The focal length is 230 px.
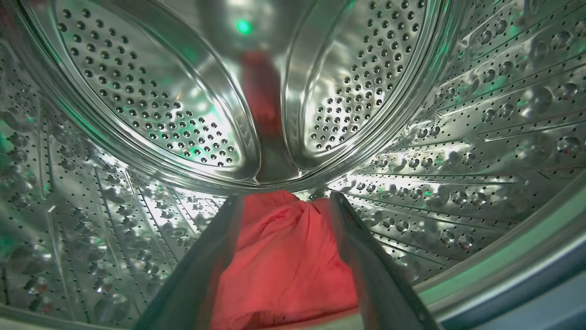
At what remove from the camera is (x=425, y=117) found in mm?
249

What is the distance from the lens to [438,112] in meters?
0.24

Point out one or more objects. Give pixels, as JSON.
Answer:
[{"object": "red garment", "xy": [284, 261]}]
